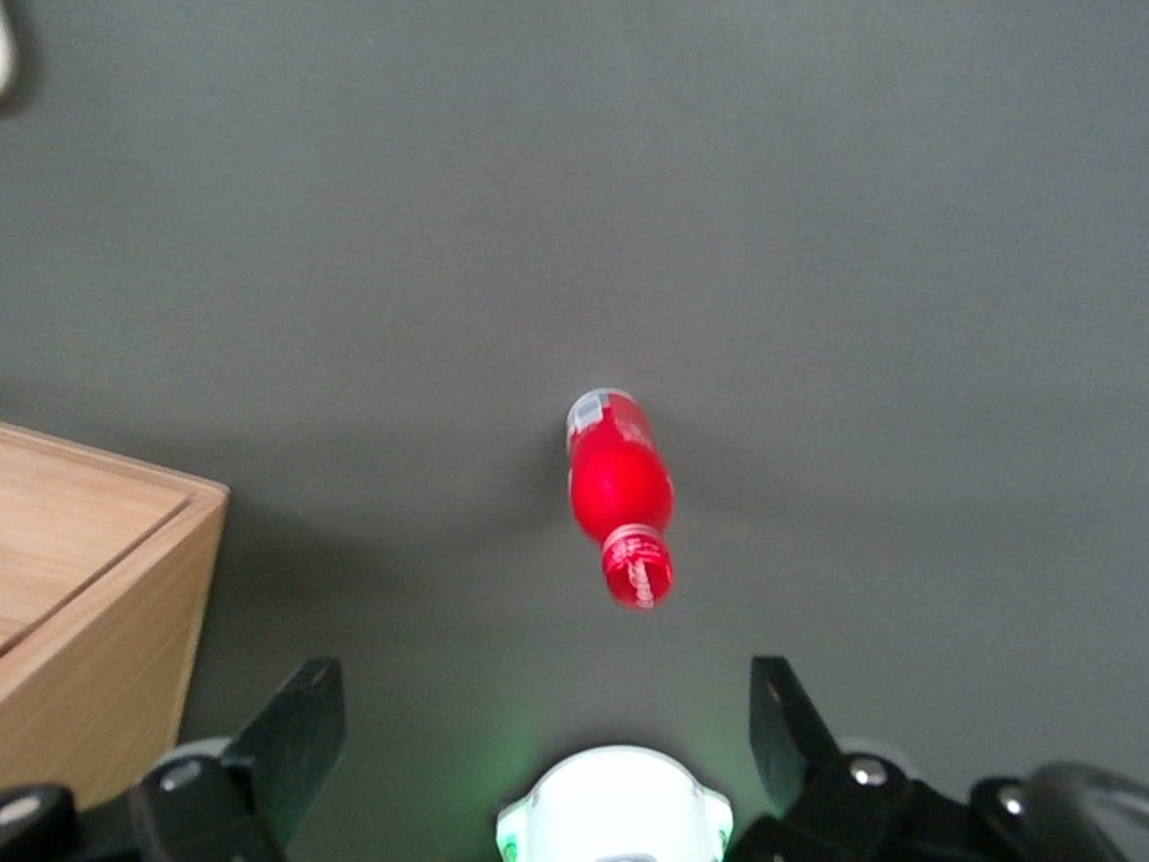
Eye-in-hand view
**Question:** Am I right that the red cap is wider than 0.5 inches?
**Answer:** yes

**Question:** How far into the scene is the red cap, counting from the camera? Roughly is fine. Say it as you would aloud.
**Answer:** eleven inches

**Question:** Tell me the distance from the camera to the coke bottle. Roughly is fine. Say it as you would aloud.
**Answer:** thirteen inches

